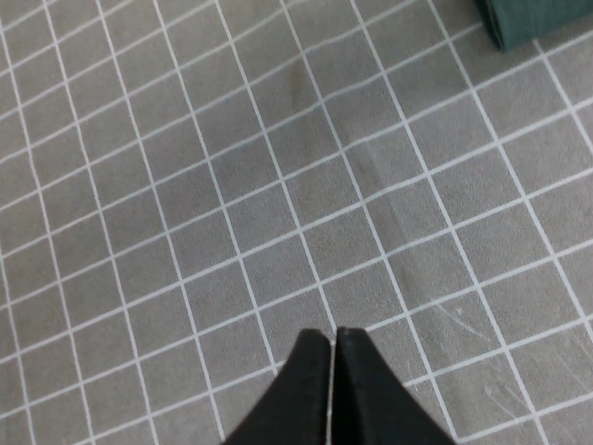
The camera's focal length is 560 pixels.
### Is it pixel (142, 393) or pixel (382, 421) that's farther from the camera?
Pixel (142, 393).

### Taking depth into account, what's the distance between pixel (212, 209) and pixel (464, 40)?
Roughly 21 centimetres.

### how far away is pixel (391, 198) from the camera in this shot
Roughly 36 centimetres.

### how far away is pixel (382, 421) from pixel (390, 183)
Roughly 30 centimetres.

### Quick check: how far is pixel (303, 236) from pixel (391, 198)?
Roughly 7 centimetres.

### Can you tell how far pixel (464, 40) is from the camera?
Roughly 37 centimetres.

### I need to know: is pixel (212, 209) over 19 centimetres from the camera? (yes/no)
Yes.

### I'd like the distance from the camera to pixel (390, 183).
Roughly 37 centimetres.

